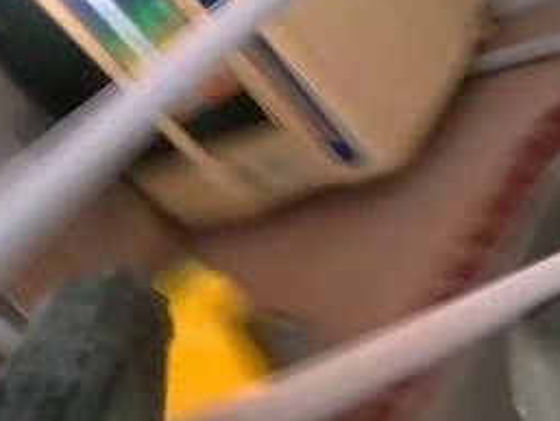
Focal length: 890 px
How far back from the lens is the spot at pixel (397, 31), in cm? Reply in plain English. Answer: By my estimate, the spot at pixel (397, 31) is 45.3 cm from the camera.
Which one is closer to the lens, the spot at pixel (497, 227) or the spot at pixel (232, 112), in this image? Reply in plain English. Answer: Between the spot at pixel (497, 227) and the spot at pixel (232, 112), the one more in the foreground is the spot at pixel (497, 227).
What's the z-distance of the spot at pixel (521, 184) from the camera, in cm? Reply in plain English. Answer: Relative to the camera, the spot at pixel (521, 184) sits at a depth of 40.7 cm.
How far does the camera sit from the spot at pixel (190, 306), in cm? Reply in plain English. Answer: From the lens, the spot at pixel (190, 306) is about 38.6 cm away.
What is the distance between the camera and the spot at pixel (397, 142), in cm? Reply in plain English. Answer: The spot at pixel (397, 142) lies at roughly 44.1 cm from the camera.
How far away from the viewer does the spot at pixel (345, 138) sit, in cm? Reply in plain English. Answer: The camera sees the spot at pixel (345, 138) at a depth of 43.8 cm.
